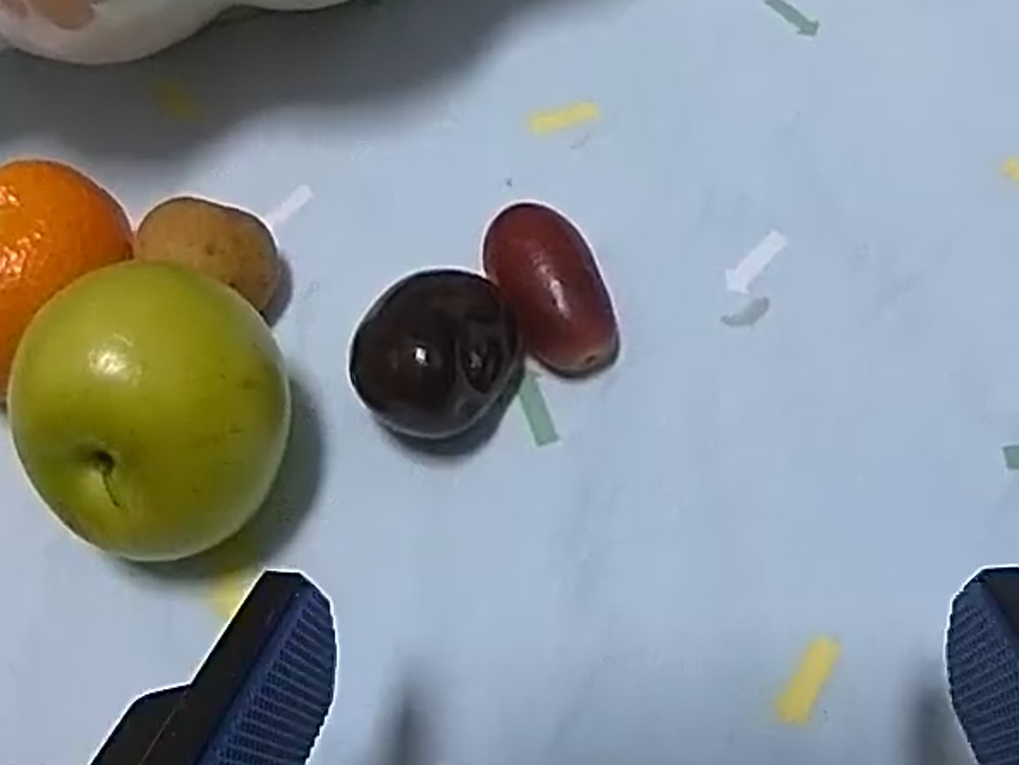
Prompt: If you swept your eyes up from the bottom edge of the picture, which of the small tan fruit seen at (217, 241) or the green apple would you come to first?
Response: the green apple

Prompt: If the dark plum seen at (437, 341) is struck on the side facing toward the green apple, which way does it get knocked from the camera's view, left or right?
Response: right

Prompt: Would cropping away the left half of this picture keep the green apple in view?
Response: no

Prompt: Suppose a calibration error shifted a marker from the small tan fruit seen at (217, 241) to the dark plum. In which direction is the shift, left or right?
Response: right

Prompt: If this image were projected onto a see-through screen, is the small tan fruit seen at (217, 241) on the right or left for viewers behind the screen?
Response: right

